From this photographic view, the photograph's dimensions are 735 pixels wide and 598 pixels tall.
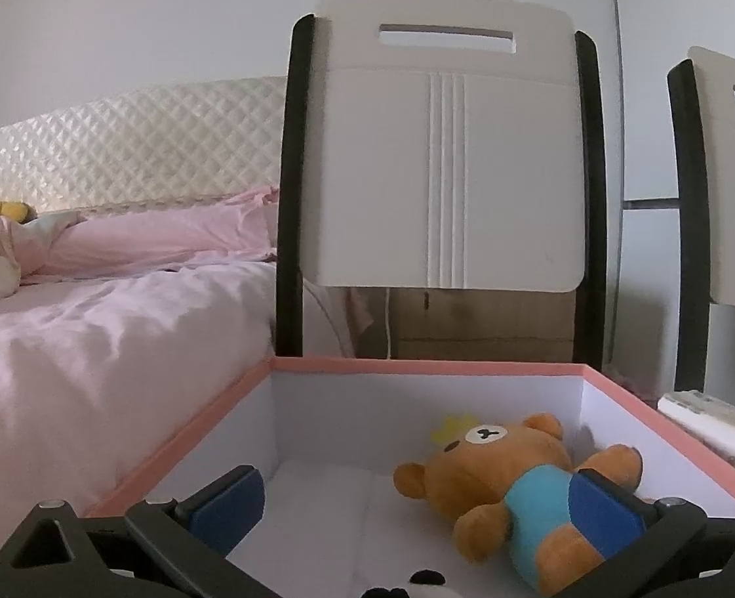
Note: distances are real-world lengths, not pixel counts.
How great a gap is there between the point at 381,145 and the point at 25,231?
761 millimetres

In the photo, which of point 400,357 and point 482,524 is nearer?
point 482,524

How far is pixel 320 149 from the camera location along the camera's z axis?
0.492 m

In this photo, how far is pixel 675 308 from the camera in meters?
1.036

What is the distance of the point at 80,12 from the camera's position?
1.290 metres

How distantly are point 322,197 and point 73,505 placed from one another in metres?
0.387

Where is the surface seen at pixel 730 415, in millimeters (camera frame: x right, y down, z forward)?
(243, 72, 257)

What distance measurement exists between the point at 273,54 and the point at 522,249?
113.8cm

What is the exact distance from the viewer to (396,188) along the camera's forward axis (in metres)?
0.489

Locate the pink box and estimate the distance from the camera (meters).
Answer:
[669,433], 0.262 meters

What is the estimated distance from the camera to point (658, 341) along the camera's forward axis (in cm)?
111.0

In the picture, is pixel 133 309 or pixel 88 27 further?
pixel 88 27

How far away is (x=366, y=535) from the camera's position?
1.134ft

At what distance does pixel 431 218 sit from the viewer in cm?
48.7

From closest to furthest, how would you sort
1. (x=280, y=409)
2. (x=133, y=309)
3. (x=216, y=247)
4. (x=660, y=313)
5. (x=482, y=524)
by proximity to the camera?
1. (x=482, y=524)
2. (x=133, y=309)
3. (x=280, y=409)
4. (x=216, y=247)
5. (x=660, y=313)

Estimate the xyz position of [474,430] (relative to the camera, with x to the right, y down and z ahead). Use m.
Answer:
(0.083, 0.103, 0.370)

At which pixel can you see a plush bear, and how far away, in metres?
[505, 479], 0.313 metres

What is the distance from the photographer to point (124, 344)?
288 mm

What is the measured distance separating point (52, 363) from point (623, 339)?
1433 millimetres
